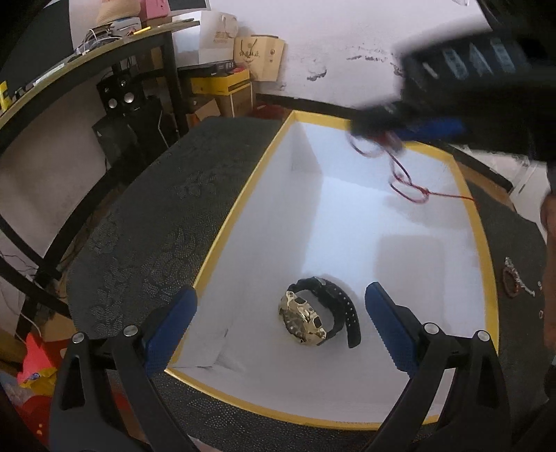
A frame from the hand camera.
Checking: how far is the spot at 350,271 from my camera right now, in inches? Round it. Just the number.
9
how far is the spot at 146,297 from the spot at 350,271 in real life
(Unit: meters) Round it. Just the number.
0.25
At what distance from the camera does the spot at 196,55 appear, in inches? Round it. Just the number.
31
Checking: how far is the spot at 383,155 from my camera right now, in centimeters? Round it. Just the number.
27
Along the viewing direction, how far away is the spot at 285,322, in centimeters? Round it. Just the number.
19
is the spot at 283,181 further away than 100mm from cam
Yes.
